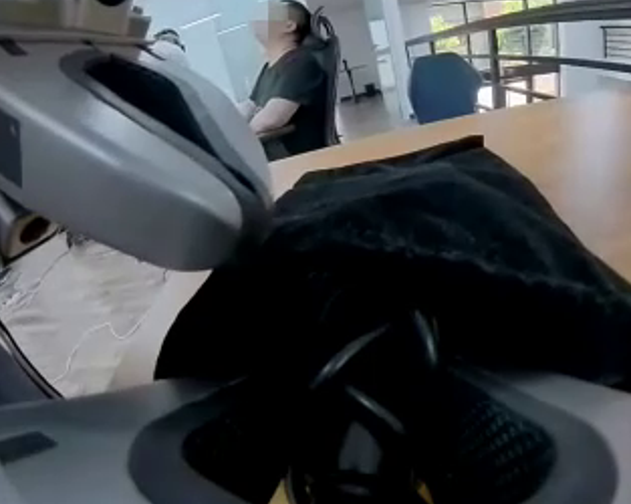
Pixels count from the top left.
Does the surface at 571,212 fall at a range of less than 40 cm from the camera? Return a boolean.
True
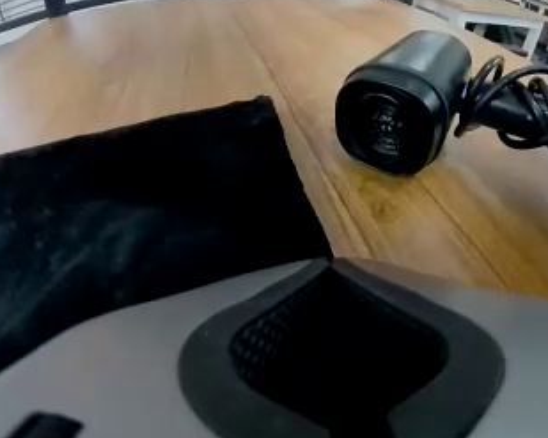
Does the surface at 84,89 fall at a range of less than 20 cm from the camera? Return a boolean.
False
